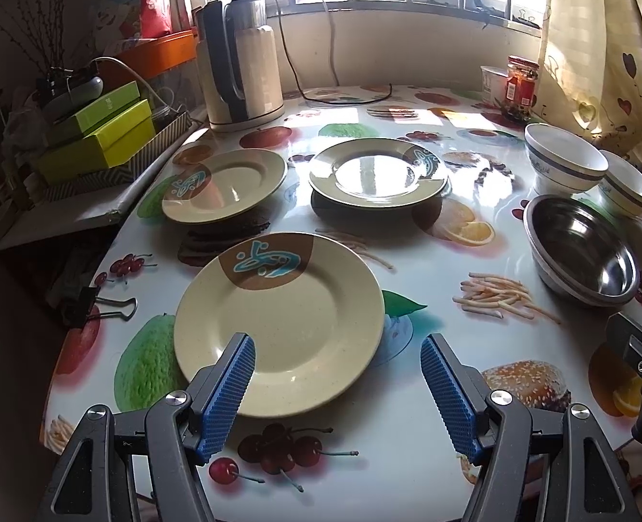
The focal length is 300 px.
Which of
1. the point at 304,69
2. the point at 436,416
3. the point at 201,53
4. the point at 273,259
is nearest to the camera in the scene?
the point at 436,416

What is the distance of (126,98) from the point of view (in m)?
0.393

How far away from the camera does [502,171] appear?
31.3 centimetres

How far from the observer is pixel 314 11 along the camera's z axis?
514 millimetres

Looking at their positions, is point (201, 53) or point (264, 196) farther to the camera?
point (201, 53)

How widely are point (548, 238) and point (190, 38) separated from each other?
78.4cm

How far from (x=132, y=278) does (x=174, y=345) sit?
0.384ft

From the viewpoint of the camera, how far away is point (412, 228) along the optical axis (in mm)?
252

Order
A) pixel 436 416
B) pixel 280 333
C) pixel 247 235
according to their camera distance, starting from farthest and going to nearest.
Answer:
pixel 247 235 → pixel 280 333 → pixel 436 416

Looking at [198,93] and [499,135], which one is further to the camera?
[198,93]

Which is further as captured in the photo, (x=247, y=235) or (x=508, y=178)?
(x=508, y=178)

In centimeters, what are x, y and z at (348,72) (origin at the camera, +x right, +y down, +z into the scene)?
(6.4, -46.8, 62.7)

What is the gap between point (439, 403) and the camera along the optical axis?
0.290 ft

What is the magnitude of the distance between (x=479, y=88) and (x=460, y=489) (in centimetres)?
83.5

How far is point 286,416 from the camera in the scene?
0.144 meters

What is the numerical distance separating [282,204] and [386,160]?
0.131 metres

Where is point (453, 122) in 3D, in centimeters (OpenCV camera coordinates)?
(22.2, -23.7, 42.7)

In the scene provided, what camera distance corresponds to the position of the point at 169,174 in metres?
0.378

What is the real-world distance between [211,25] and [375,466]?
1.609 ft

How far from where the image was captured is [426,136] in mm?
385

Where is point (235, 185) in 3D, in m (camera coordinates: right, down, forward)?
(-0.097, -0.085, 0.317)

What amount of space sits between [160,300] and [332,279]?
0.148m

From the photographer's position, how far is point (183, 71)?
0.540m
